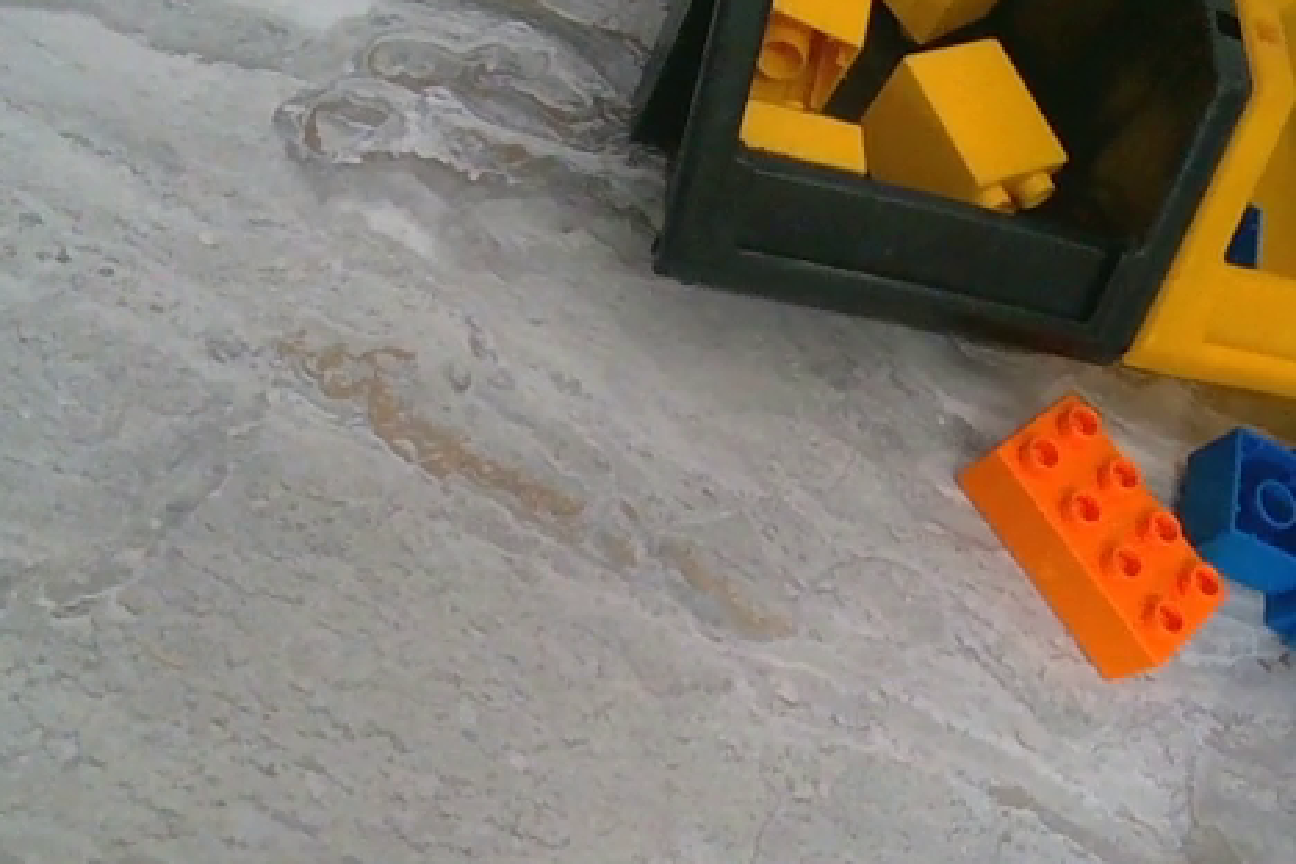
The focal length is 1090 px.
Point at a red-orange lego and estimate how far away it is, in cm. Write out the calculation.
Position in the image: (1092, 535)
Endpoints: (1017, 433), (1177, 649)
Size in pixels = sqrt((1177 - 1017)^2 + (649 - 433)^2) = 269 px
Actual size: about 6.3 cm
Distance = focal length * actual size / size in pixels = 1090 * 6.3 / 269 = 25.5 cm
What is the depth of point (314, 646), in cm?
20.9
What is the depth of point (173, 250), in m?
0.225
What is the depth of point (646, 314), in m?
0.258
